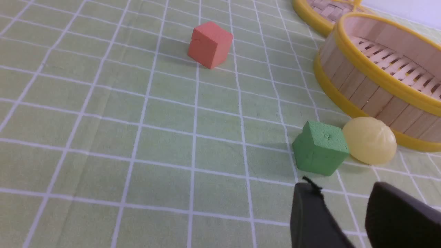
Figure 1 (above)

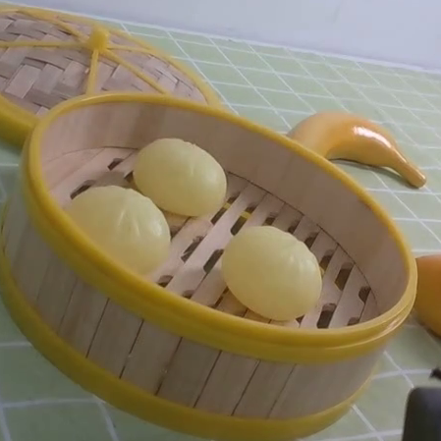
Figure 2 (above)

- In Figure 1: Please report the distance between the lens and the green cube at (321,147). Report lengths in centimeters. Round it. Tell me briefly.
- The green cube at (321,147) sits about 27 centimetres away.
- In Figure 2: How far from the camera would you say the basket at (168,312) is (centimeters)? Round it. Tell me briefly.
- The basket at (168,312) sits about 37 centimetres away.
